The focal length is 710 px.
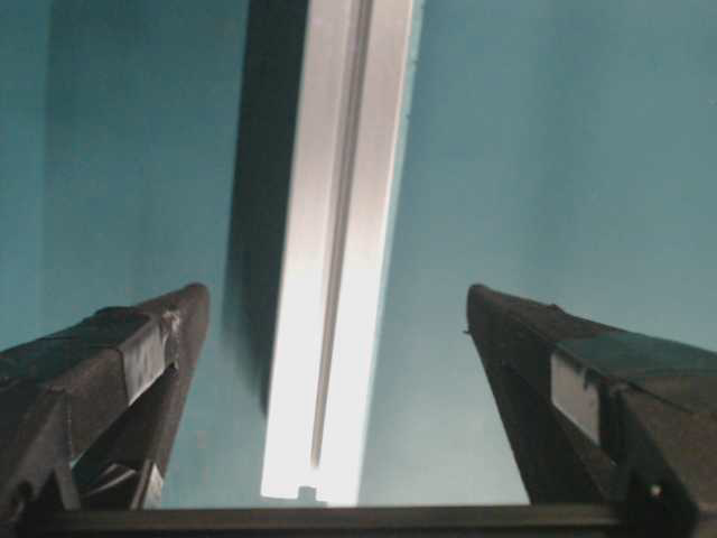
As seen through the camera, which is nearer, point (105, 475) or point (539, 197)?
point (105, 475)

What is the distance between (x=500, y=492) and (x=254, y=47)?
7.89 inches

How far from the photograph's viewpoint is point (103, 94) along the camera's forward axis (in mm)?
260

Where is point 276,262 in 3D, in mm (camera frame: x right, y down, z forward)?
(-27, -1, 273)

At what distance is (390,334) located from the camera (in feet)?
0.921

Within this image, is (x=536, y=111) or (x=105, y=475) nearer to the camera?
(x=105, y=475)

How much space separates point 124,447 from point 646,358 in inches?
3.41

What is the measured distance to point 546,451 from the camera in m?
0.127

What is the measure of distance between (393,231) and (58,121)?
0.429ft

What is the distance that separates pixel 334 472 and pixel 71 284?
0.121 meters

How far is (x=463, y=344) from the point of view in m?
0.282

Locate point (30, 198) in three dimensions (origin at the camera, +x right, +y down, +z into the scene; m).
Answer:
(-0.117, -0.024, 0.264)

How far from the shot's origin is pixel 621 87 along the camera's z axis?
270 millimetres

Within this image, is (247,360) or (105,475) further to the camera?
(247,360)

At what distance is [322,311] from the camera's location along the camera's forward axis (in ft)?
0.802

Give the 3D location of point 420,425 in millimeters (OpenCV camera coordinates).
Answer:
(30, 65, 286)

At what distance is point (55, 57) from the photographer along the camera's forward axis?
258 mm

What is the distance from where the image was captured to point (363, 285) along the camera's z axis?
0.242 meters

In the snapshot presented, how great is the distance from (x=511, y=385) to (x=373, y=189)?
0.361 feet

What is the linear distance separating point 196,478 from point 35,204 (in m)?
0.122

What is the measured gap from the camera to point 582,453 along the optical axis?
0.387ft
